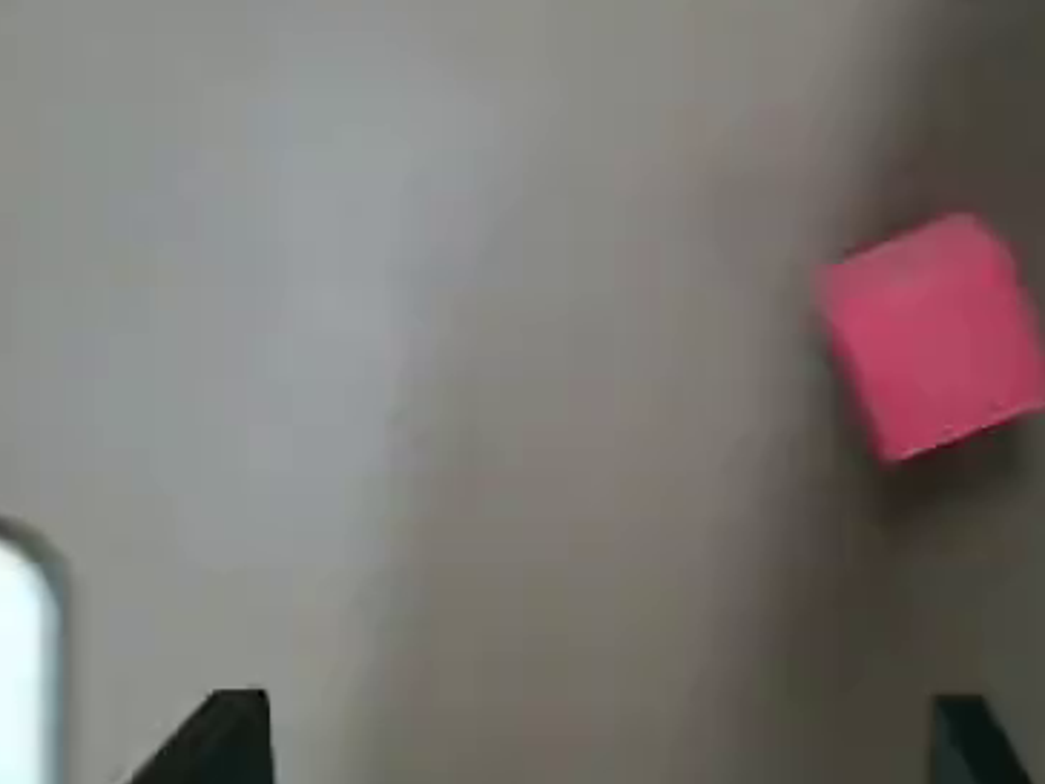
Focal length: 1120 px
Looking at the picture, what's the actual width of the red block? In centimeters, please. Approximately 6.7 cm.
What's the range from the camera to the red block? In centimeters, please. Approximately 36.5 cm.
